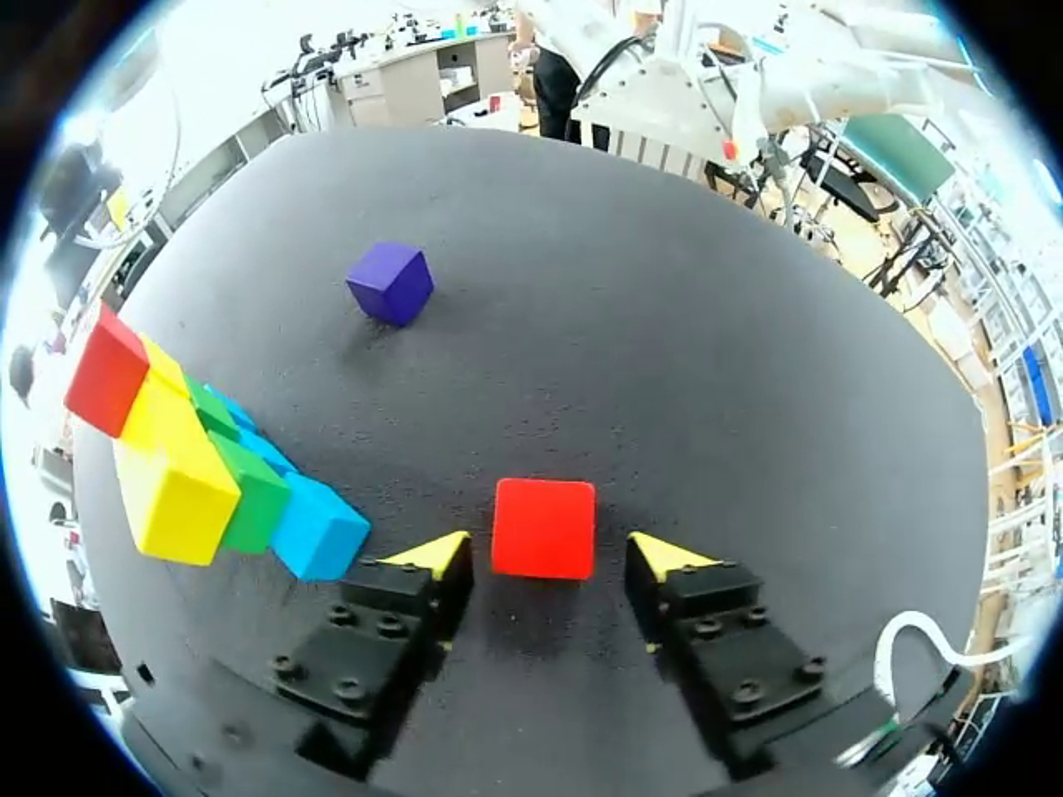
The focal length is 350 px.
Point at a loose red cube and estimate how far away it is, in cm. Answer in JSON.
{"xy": [543, 528], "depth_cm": 10.1}
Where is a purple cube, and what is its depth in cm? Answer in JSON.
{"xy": [392, 283], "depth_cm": 14.4}
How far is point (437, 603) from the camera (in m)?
0.08
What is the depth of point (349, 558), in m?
0.12
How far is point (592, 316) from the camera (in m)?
0.17
